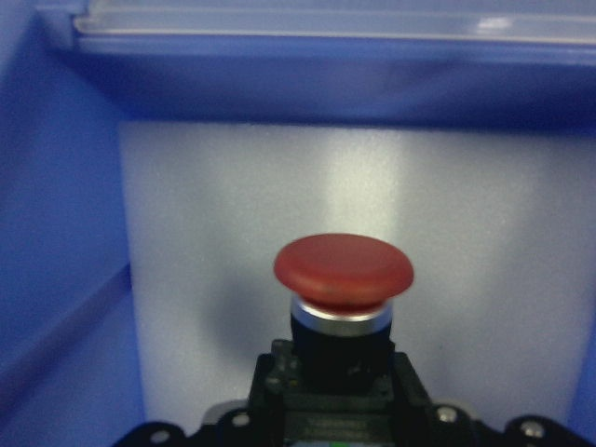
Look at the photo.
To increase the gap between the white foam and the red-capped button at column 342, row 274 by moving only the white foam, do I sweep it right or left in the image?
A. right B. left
A
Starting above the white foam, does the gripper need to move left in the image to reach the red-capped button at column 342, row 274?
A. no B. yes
B
